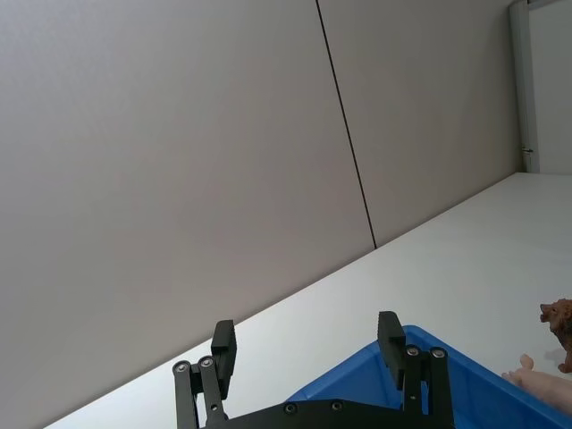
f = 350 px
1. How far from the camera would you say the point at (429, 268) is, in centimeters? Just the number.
55
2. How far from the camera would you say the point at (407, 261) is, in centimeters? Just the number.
58
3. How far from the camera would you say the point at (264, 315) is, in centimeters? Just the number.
53
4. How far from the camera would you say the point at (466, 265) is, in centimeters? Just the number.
52
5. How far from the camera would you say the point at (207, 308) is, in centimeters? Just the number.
52
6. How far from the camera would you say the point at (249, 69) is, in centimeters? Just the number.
51
